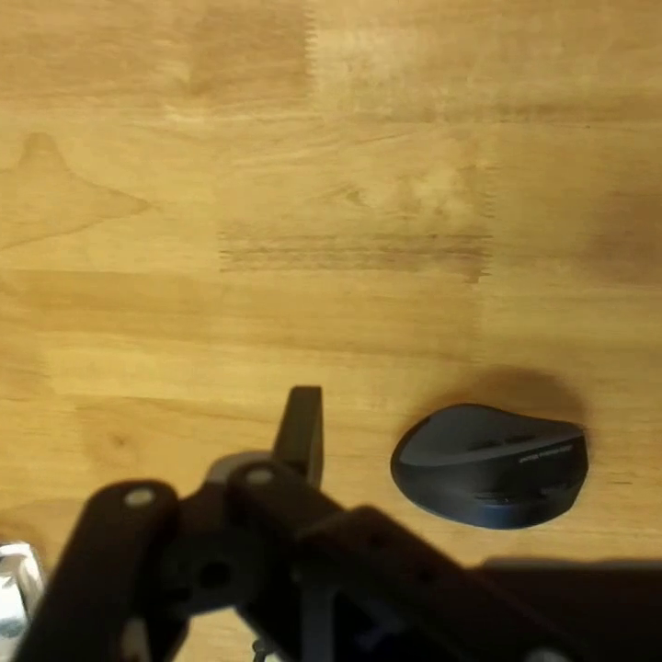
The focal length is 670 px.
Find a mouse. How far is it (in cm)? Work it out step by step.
Location: (488, 473)
Opposite edges: (395, 449), (581, 486)
Apparent span = sqrt((581 - 395)^2 + (486 - 449)^2) = 190 px
True span: about 10.1 cm
Depth = focal length * true span / apparent span = 670 * 10.1 / 190 = 35.6 cm
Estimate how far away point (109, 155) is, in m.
0.34
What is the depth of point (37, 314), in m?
0.38
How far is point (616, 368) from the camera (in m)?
0.35
